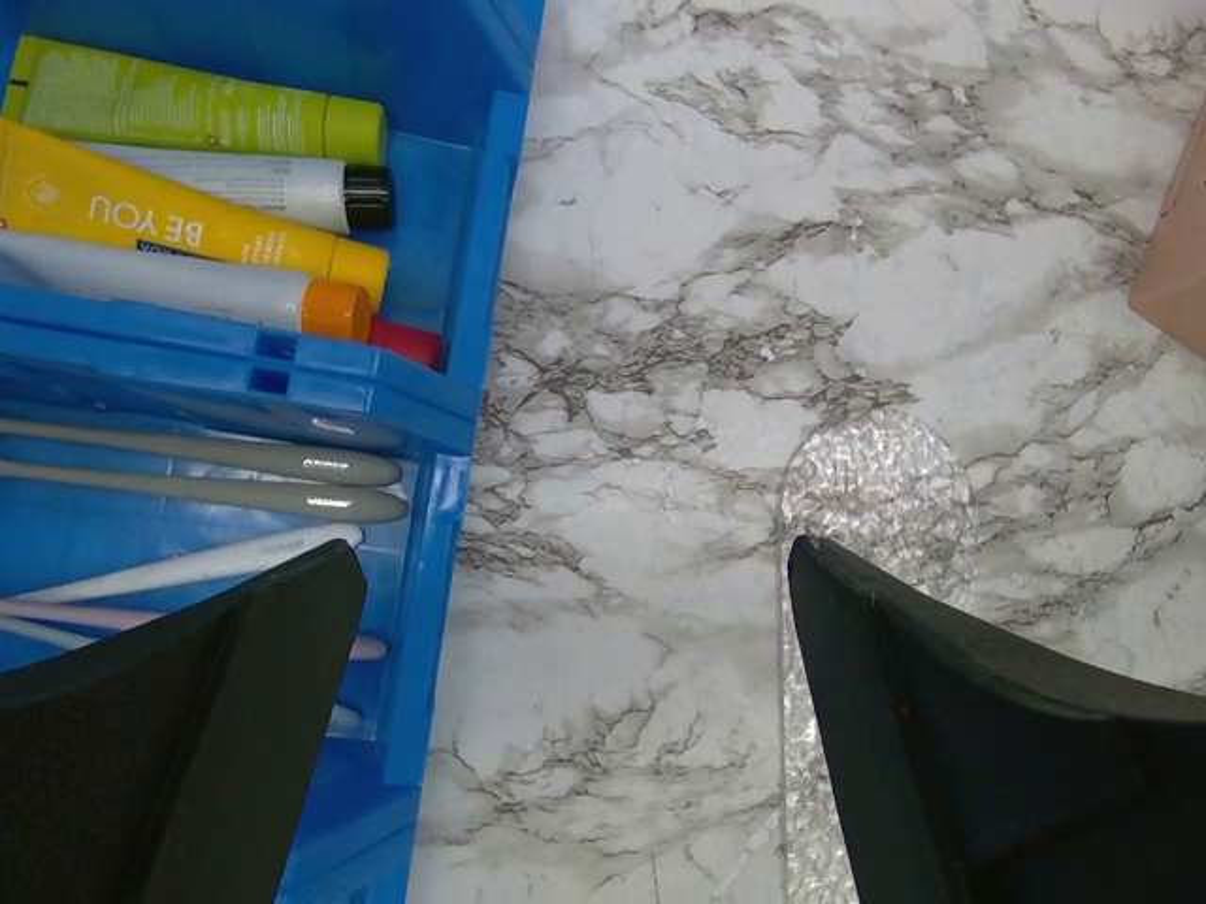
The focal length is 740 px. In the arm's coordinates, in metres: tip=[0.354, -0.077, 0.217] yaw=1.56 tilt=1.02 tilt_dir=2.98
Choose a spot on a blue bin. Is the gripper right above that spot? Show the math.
Blue bin: at (481, 377)
Where the gripper would land: (489, 555)
Gap right in the picture ≈ -0.010 m
Gap up in the picture ≈ 0.070 m
Picture right, in the arm's axes = (cos(yaw), sin(yaw)) = (cos(1.56), sin(1.56)) = (0.011, 1.000)
Picture up, in the arm's axes = (-sin(yaw), cos(yaw)) = (-1.000, 0.011)
Move = gap right × picture right + gap up × picture up = -0.010 × (0.011, 1.000) + 0.070 × (-1.000, 0.011) = (-0.070, -0.009) m
Goal = tip + move = (0.354, -0.077) + (-0.070, -0.009) = (0.284, -0.086) m
Distance to move = √((-0.070)² + (-0.009)²) = 0.071 m
Lined up (within 0.02 m)? 0.071 ≥ 0.02, so no
